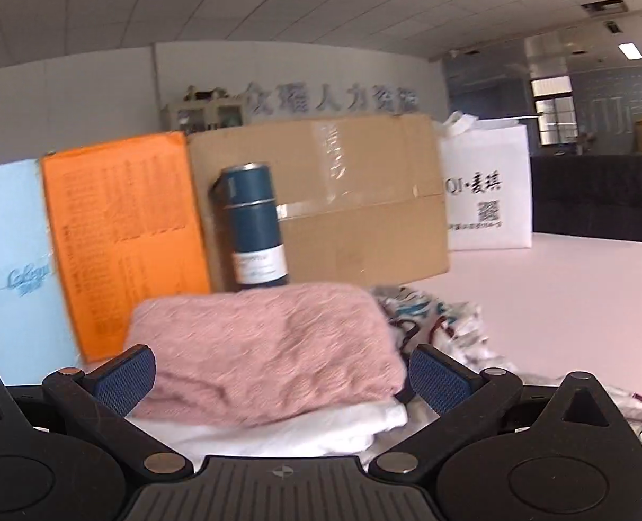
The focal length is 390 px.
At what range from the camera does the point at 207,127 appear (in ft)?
11.635

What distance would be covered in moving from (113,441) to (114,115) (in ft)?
13.461

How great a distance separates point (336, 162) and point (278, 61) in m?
4.265

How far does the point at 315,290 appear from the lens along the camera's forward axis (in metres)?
0.346

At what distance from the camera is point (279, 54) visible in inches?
165.32

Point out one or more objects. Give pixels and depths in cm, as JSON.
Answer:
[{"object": "folded fuzzy pink garment", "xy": [272, 351], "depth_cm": 29.6}, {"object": "orange board", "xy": [128, 234], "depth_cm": 45.9}, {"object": "dark teal flask", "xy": [256, 229], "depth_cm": 46.0}, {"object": "printed white garment", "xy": [441, 324], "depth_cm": 33.1}, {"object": "folded white garment", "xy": [293, 430], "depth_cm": 24.8}, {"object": "cardboard box", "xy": [346, 197], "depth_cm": 58.0}]

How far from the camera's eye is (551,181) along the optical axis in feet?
4.903

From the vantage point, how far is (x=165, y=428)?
9.96 inches

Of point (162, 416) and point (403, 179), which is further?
point (403, 179)

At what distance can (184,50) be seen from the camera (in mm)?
3604

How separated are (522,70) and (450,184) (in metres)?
5.523

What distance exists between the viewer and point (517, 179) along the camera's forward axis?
2.288ft

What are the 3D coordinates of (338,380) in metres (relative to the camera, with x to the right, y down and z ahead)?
(0.013, 0.083, 0.266)

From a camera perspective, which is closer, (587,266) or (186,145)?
(186,145)

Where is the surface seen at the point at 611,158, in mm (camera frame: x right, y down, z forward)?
(1243, -416, 1298)

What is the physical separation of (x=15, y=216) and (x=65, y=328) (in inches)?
5.63

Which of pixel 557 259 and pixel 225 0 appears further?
pixel 225 0

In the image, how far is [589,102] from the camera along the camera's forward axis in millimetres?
4400
